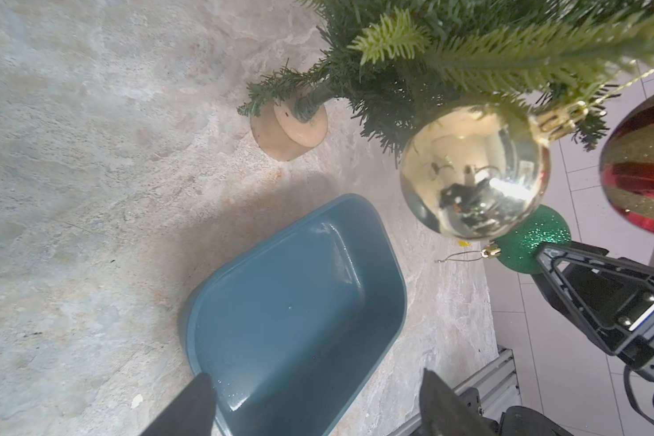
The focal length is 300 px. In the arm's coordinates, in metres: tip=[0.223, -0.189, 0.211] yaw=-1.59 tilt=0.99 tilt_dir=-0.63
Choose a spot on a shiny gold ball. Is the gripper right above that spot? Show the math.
Shiny gold ball: pixel (473, 171)
Going straight down, the gripper lands at: (182, 341)
Gap right in the image ≈ 0.042 m
Gap up in the image ≈ 0.067 m
Image right, in the arm's axes = (cos(yaw), sin(yaw)) = (cos(-1.59), sin(-1.59)) = (-0.019, -1.000)
Image up, in the arm's axes = (-sin(yaw), cos(yaw)) = (1.000, -0.019)
Move = gap right × image right + gap up × image up = 0.042 × (-0.019, -1.000) + 0.067 × (1.000, -0.019) = (0.066, -0.043) m
Goal = tip + move = (0.223, -0.189) + (0.066, -0.043) = (0.289, -0.232) m
Distance to move = √(0.066² + (-0.043)²) = 0.079 m
Lined up (within 0.02 m)? 0.079 ≥ 0.02, so no
